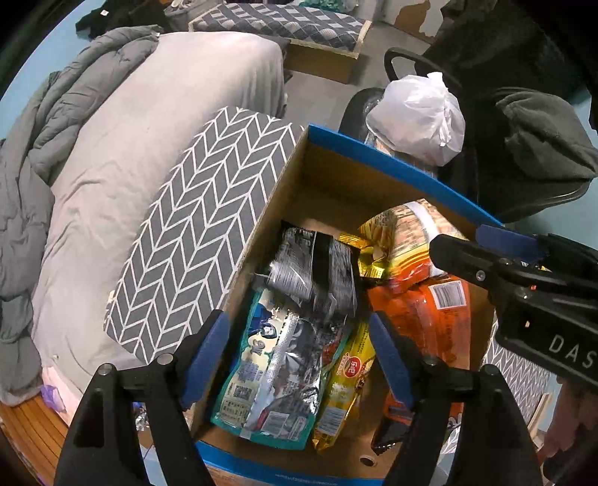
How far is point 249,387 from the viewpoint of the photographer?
0.16 m

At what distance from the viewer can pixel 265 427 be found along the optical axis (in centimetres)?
14.5

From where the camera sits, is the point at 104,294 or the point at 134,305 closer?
the point at 134,305

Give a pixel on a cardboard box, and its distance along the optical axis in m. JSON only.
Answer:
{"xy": [325, 176], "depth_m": 0.233}

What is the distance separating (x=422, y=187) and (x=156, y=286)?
0.31 meters

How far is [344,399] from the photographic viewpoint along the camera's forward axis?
17.5cm

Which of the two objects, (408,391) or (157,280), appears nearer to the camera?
(408,391)

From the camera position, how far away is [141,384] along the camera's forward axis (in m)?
0.06

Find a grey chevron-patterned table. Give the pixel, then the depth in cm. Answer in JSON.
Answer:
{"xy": [194, 232], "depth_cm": 25.9}

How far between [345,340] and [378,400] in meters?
0.14

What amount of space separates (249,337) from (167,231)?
177mm

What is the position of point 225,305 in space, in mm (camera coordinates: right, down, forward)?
(-48, 36, 144)

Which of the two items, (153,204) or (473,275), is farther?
(153,204)

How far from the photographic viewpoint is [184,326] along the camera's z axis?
0.787 feet

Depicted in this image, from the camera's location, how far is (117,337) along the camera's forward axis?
22.2 cm

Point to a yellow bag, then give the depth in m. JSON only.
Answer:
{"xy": [344, 385], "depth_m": 0.178}

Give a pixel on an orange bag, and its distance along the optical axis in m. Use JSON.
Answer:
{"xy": [430, 318], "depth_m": 0.134}

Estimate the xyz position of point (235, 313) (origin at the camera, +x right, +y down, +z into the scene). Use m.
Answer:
(-0.049, 0.048, 0.170)

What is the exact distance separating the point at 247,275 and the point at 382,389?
0.22m

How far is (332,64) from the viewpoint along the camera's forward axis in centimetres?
102.4

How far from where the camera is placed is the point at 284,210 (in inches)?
8.72

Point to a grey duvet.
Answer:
[62, 121]
